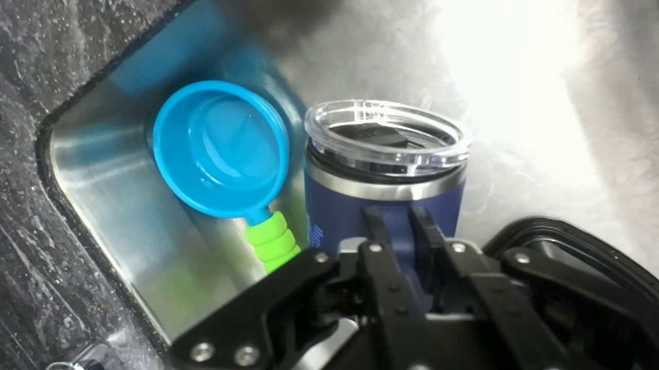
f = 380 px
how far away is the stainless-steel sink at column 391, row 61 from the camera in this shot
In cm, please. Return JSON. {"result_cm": 31.1}
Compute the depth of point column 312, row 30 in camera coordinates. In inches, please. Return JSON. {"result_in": 12.5}
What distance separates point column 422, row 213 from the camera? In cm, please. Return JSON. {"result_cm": 15.9}
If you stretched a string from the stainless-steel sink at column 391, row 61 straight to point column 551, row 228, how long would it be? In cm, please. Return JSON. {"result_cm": 19.1}
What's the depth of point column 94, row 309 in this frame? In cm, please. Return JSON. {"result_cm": 26.9}
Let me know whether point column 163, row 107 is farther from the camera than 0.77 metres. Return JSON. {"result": false}
